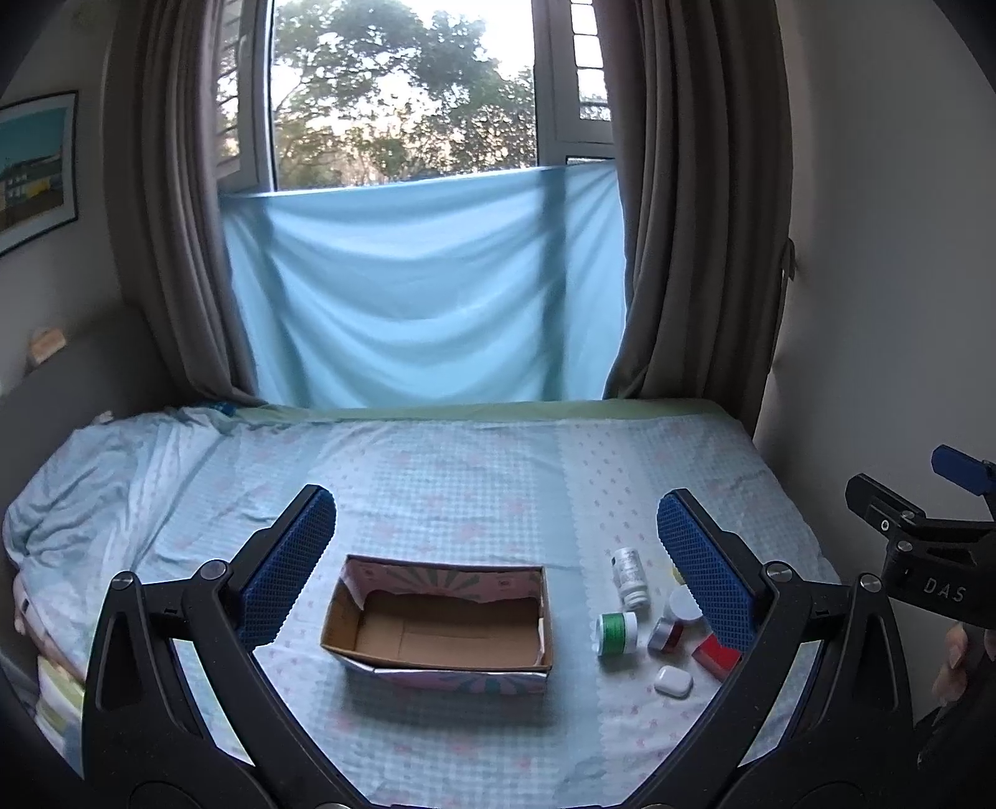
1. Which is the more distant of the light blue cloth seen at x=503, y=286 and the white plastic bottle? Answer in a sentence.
Comparing the white plastic bottle and the light blue cloth seen at x=503, y=286, the more distant object is the light blue cloth.
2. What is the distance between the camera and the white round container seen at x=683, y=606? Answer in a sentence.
From where the picture was taken, the white round container seen at x=683, y=606 is about 44.8 cm away.
